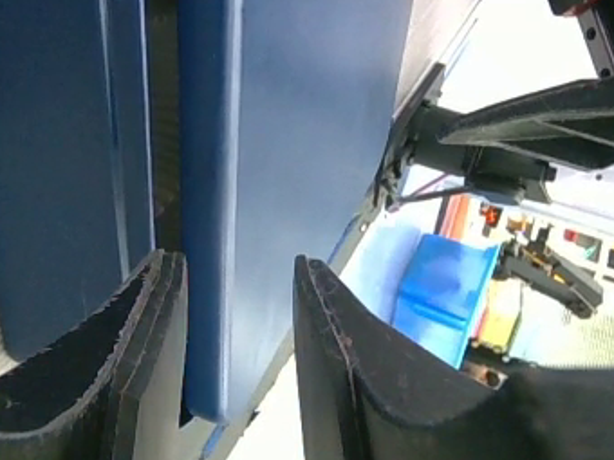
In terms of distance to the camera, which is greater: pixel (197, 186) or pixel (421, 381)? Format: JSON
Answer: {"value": "pixel (197, 186)"}
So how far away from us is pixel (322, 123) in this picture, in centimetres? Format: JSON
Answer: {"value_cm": 21.6}
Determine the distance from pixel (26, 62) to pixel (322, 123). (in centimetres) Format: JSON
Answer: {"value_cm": 9.7}
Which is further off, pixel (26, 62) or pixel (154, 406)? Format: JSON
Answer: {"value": "pixel (26, 62)"}
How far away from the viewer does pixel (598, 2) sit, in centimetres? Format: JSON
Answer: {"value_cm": 31.4}
